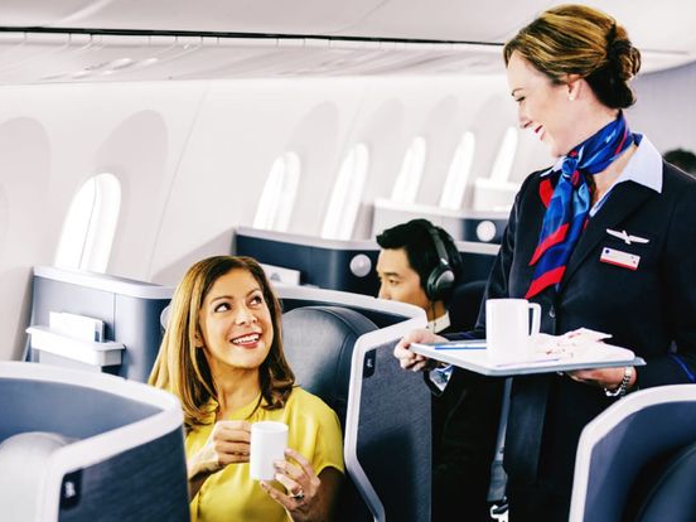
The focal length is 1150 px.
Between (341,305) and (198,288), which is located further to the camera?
(341,305)

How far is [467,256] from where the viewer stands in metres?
5.84

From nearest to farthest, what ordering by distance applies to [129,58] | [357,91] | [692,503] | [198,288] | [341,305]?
[692,503] → [198,288] → [341,305] → [129,58] → [357,91]

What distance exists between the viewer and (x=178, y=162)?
736 centimetres

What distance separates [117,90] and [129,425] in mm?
4741

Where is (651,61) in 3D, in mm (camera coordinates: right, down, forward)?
(2828, -1864, 10679)

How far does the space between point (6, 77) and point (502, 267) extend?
3.14m

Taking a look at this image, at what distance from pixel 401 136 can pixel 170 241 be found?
3969mm

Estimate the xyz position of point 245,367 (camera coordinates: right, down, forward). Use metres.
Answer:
(-0.27, 0.28, 3.02)

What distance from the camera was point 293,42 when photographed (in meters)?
5.67

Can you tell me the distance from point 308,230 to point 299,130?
0.95 m

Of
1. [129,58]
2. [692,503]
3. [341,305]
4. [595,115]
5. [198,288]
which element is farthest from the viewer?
[129,58]

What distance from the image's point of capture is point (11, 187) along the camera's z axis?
5.76 meters

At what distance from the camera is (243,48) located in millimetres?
5496

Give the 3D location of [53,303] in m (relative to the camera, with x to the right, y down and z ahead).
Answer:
(-1.39, 0.20, 5.43)

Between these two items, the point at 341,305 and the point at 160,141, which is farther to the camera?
the point at 160,141

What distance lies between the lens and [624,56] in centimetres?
222

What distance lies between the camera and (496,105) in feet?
43.8

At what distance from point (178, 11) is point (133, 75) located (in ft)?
4.66

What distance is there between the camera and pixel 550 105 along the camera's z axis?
2258 millimetres

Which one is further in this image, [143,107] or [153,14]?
[143,107]

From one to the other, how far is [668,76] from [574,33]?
1049 centimetres

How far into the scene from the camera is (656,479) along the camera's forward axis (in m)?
1.92
